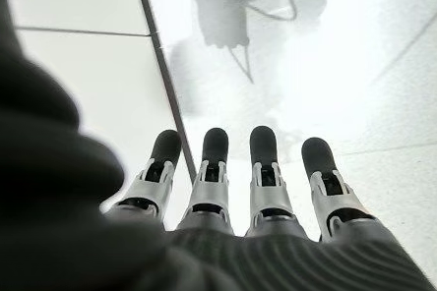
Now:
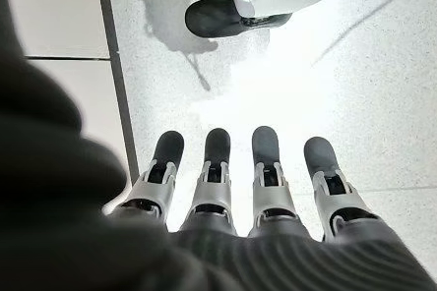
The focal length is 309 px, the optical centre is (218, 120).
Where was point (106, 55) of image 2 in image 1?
[146, 31]
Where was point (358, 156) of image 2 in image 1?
[414, 107]
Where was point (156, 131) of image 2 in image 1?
[198, 103]
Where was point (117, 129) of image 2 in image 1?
[162, 100]
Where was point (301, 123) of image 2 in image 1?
[345, 79]
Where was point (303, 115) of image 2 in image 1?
[347, 70]
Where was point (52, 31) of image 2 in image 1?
[92, 8]
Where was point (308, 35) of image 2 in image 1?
out of view
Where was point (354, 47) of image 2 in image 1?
out of view
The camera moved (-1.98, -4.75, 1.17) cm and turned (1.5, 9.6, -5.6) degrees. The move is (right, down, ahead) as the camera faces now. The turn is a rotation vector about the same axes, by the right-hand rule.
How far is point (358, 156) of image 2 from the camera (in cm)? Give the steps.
Match in image 1: (414, 107)
Lens distortion: too large to triangulate
Estimated depth: about 60.9 cm
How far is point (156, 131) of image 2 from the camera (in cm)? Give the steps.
Match in image 1: (198, 103)
Lens distortion: small
With the camera's turn undone = (198, 103) rotated by (-1.5, -9.6, 5.6) degrees = (146, 106)
Shift in y = 106 - 131 = -25 px
Pixels from centre = 106 - 120 = -14 px
Depth = (focal length * move down - pixels from centre * move ahead) / shift = (309 * (-4.75) - (-14) * 1.17) / (-25) = (-1467.75 - (-16.38)) / (-25) = -1451.37 / (-25) = 58.1 cm
